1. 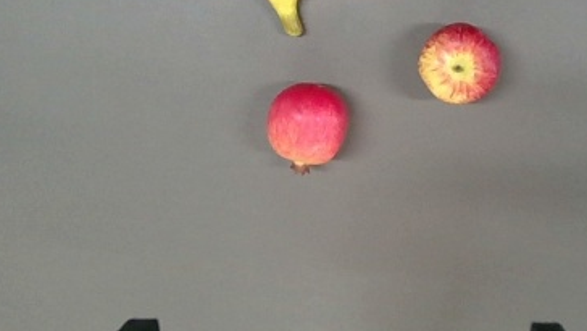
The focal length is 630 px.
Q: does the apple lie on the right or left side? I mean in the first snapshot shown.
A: right
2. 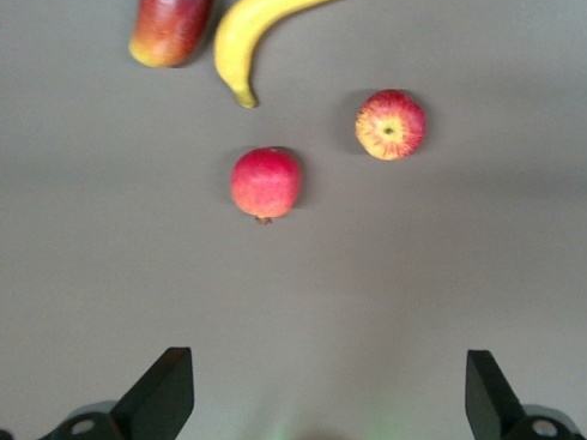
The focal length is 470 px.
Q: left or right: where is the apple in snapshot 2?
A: right
